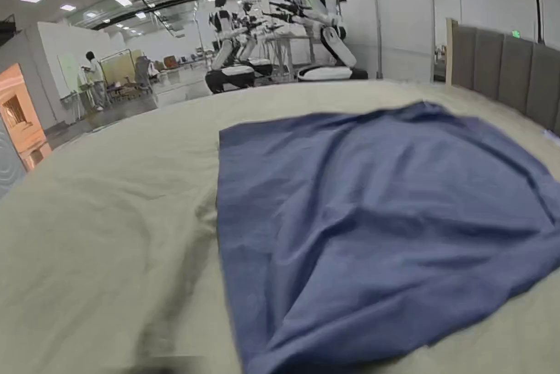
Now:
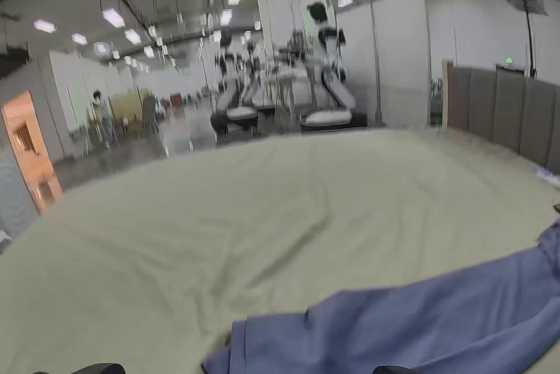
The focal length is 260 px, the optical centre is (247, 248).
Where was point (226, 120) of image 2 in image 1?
[222, 78]
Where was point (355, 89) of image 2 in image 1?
[356, 49]
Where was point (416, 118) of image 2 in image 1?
[418, 80]
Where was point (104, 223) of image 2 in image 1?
[90, 168]
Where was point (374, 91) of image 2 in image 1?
[376, 51]
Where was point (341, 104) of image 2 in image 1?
[341, 62]
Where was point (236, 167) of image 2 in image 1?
[229, 109]
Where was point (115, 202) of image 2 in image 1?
[103, 149]
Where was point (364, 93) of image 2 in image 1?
[365, 53]
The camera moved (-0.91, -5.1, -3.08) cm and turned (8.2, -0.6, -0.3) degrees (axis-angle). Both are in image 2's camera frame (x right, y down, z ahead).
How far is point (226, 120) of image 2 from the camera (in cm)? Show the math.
Match in image 1: (222, 78)
Lens distortion: too large to triangulate
Depth by eye ≈ 355.8 cm
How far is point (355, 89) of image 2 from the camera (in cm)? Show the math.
Match in image 1: (356, 49)
Lens distortion: too large to triangulate
Depth by eye ≈ 339.3 cm
